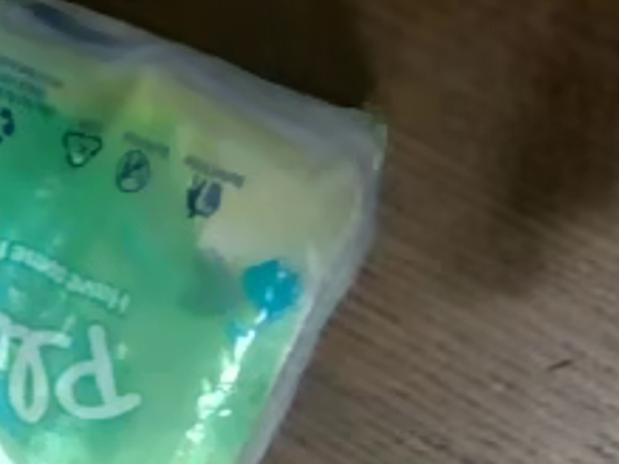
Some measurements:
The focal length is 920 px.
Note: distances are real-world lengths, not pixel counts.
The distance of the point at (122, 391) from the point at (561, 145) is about 5.8 centimetres.
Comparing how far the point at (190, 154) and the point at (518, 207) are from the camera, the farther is the point at (518, 207).
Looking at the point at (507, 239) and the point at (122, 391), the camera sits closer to the point at (122, 391).
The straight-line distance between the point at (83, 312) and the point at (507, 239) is 5.4 centimetres.
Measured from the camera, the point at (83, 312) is 9.6 centimetres away.
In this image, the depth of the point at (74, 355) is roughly 9.7 centimetres.
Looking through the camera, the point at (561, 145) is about 11.6 centimetres away.
